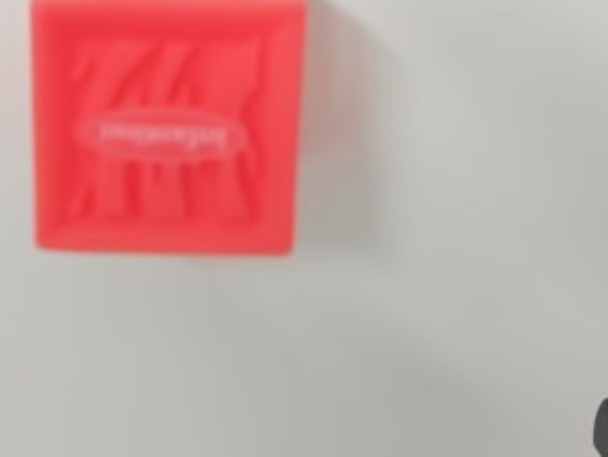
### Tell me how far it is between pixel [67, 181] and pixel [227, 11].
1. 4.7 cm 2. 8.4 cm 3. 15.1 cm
1

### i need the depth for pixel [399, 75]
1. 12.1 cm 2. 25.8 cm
2

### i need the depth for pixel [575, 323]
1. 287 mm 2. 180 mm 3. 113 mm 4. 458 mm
1

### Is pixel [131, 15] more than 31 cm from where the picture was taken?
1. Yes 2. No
2

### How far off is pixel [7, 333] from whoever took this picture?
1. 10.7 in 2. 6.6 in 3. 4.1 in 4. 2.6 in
1

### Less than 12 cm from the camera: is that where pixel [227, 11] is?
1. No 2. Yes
1

